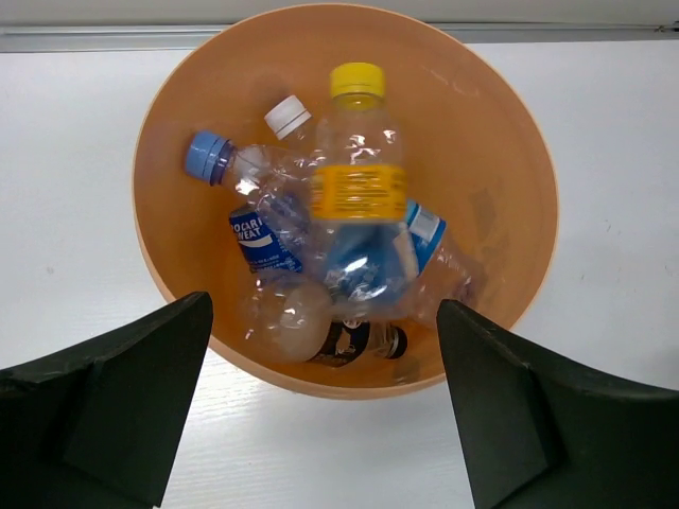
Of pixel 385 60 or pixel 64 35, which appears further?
pixel 64 35

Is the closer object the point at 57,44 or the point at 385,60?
the point at 385,60

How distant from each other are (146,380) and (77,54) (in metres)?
0.566

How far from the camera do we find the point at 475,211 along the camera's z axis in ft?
0.992

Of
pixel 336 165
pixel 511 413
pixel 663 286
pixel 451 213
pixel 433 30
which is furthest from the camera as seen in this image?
pixel 663 286

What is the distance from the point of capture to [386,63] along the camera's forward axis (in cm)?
29.0

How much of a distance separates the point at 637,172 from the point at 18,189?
75.3 cm

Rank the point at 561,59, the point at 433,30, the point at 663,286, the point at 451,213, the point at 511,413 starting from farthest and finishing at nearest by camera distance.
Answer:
the point at 561,59 > the point at 663,286 > the point at 451,213 > the point at 433,30 > the point at 511,413

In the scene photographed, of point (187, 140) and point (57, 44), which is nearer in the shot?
point (187, 140)

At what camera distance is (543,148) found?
0.241m

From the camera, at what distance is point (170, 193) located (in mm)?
251

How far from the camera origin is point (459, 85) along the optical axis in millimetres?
275

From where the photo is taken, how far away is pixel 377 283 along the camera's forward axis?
25.1 centimetres

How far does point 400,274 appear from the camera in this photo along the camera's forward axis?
0.250 m

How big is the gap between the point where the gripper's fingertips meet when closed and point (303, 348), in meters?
0.110

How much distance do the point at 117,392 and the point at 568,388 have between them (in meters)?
0.087

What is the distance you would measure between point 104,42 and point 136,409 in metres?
0.579

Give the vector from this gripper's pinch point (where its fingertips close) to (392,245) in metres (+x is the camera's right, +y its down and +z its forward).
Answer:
(0.037, -0.024, 0.097)

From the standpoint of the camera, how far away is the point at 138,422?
9.7 cm

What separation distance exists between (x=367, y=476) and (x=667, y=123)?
624 millimetres

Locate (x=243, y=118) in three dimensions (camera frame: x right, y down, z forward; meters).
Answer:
(-0.069, -0.101, 0.300)

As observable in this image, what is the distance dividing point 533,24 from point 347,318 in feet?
1.980

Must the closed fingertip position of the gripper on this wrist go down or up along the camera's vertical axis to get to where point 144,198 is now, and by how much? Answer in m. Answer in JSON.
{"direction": "up", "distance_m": 0.048}

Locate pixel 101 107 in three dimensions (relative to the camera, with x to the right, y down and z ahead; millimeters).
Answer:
(-282, -178, 488)

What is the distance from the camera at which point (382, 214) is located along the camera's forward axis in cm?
20.7

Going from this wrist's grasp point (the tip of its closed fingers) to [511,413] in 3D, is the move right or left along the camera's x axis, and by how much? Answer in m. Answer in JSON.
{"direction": "right", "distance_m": 0.042}

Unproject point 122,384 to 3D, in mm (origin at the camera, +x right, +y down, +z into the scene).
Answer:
(-47, 27, 90)
